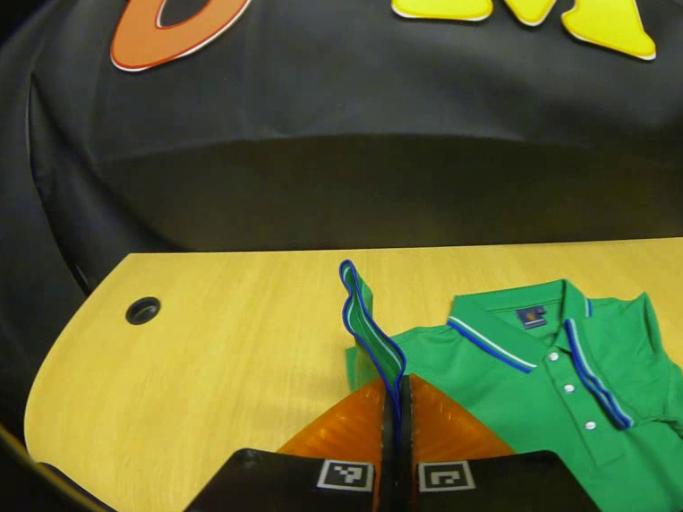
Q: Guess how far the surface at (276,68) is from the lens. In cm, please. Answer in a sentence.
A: The camera is separated from the surface at (276,68) by 22.0 cm.
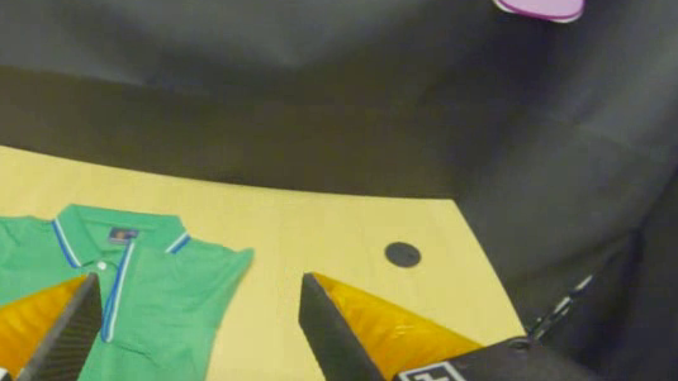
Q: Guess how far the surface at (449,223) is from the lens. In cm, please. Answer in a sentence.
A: The camera is separated from the surface at (449,223) by 66.2 cm.
